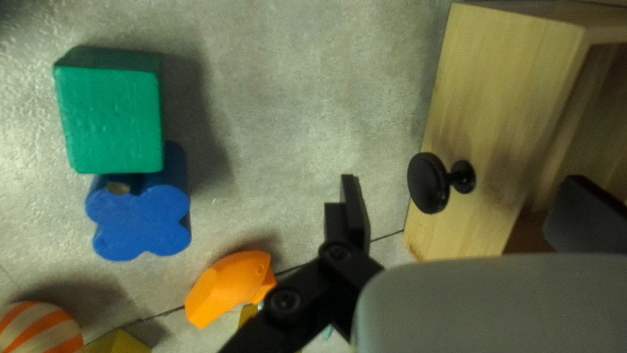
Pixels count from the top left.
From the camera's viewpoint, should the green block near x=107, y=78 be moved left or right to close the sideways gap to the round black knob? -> right
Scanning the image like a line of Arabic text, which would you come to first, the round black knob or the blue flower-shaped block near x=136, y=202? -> the round black knob
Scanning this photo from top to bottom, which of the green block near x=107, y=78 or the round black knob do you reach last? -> the round black knob
